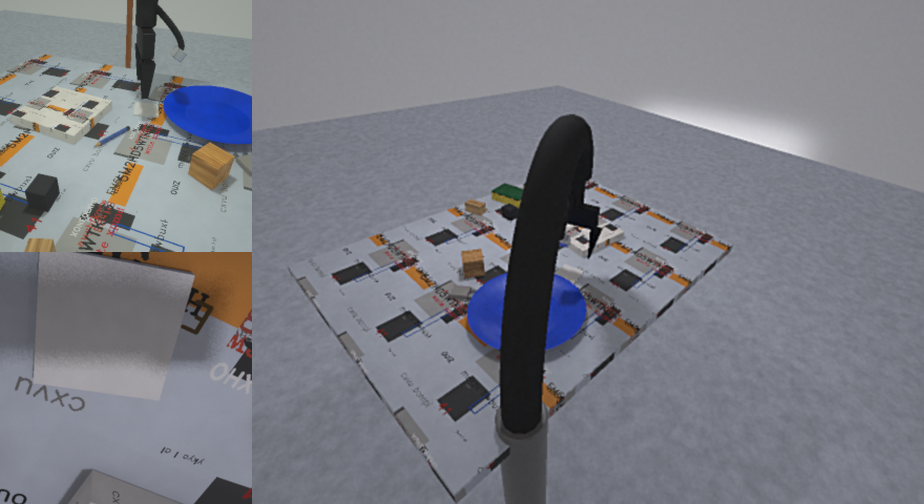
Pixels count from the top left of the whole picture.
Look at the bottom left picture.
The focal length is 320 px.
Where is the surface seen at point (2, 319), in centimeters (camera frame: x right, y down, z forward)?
(-5.3, -2.5, 14.0)

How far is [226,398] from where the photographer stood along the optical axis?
165 mm

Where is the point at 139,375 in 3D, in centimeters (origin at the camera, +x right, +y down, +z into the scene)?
(0.6, -0.1, 15.1)

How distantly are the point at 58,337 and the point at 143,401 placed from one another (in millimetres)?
54

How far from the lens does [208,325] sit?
145 millimetres

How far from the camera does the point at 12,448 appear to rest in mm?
177

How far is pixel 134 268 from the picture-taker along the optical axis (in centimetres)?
12.7

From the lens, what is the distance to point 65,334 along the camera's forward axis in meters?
0.140

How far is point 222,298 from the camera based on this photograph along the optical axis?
0.456 feet

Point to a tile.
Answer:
[106,322]

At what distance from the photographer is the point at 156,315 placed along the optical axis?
0.137 metres

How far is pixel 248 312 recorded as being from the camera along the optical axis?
142mm
